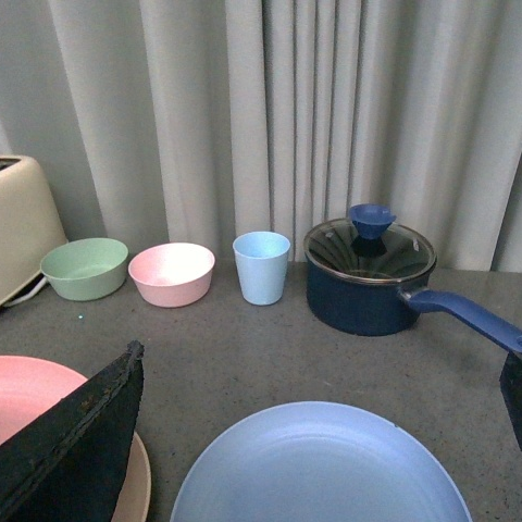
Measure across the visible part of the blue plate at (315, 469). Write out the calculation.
True size ~ 20.0 cm
Edge pixels: (195, 461), (438, 461)
Size in pixels = 438 - 195 = 243 px
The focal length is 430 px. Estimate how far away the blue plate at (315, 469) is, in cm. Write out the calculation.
Depth = focal length * true size / size in pixels = 430 * 20.0 / 243 = 35.4 cm
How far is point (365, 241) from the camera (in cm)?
56.0
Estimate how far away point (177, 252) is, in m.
0.655
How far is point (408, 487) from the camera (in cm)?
35.8
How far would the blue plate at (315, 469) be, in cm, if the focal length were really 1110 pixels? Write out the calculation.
Depth = focal length * true size / size in pixels = 1110 * 20.0 / 243 = 91.4 cm
